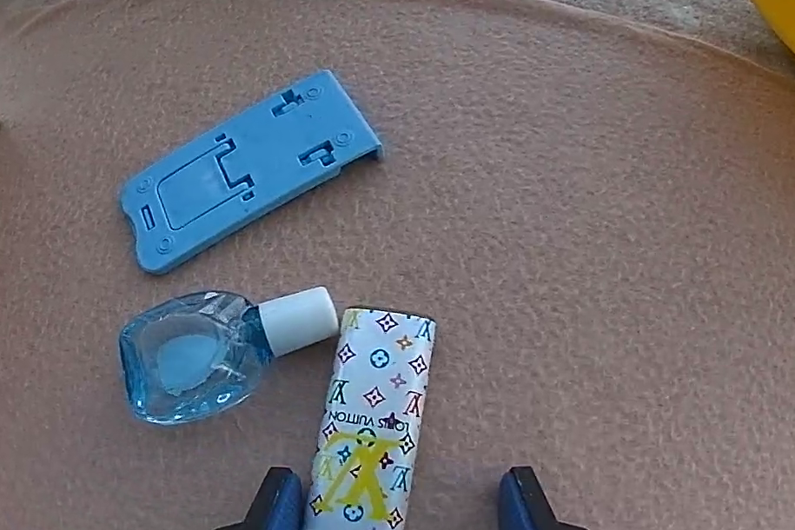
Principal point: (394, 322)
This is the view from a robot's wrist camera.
Give me the signed offset of the patterned lighter from the camera along each of the axes x right, y down, z forward, in mm.
(-7, 19, 119)

